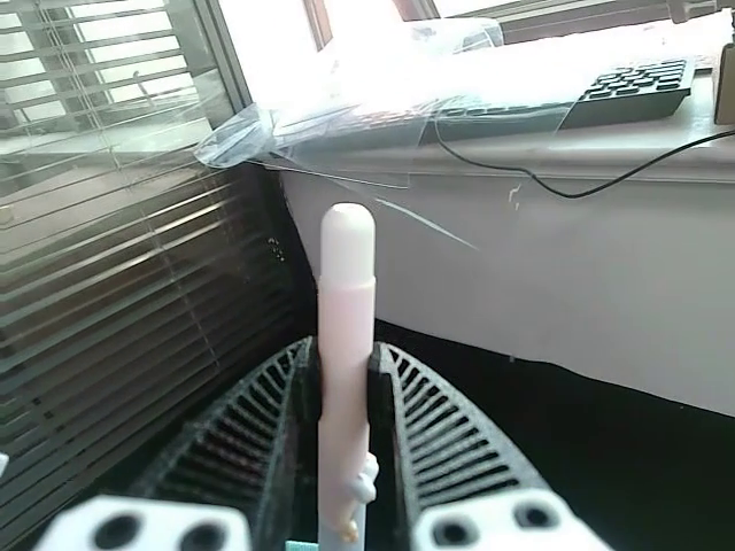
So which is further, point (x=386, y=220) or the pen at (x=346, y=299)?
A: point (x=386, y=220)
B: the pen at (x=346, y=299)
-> A: point (x=386, y=220)
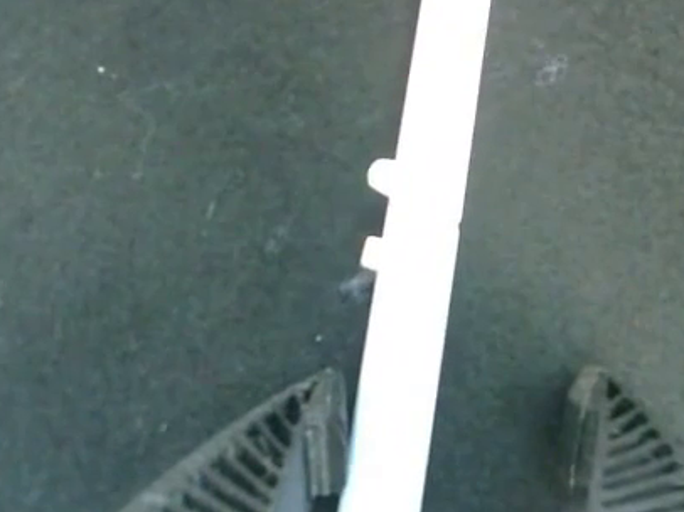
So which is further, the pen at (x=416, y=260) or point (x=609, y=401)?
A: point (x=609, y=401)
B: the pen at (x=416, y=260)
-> B: the pen at (x=416, y=260)
